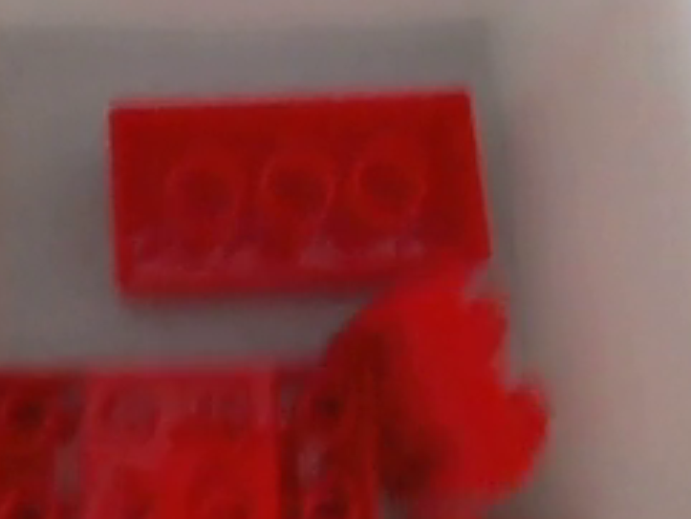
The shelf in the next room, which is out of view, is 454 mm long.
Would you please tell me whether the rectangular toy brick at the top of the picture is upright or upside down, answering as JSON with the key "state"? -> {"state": "upside down"}
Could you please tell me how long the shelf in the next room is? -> The shelf in the next room is 454 mm long.
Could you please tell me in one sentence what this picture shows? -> The picture is a blurry close-up of several red plastic toy building pieces lying on a grey surface next to a pale wall or edge.
depth from camera for the studded brick seen at (293, 190)
Measure in centimeters. Reply in plain English. -> 19 cm.
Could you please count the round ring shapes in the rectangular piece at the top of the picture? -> There are three round ring shapes.
I'm curious how long the studded brick seen at (293, 190) is. Measure in centimeters. Reply in plain English. -> It comes to about 6 cm.
Is the studded brick seen at (293, 190) more than 8 cm in width? Yes or no? -> No
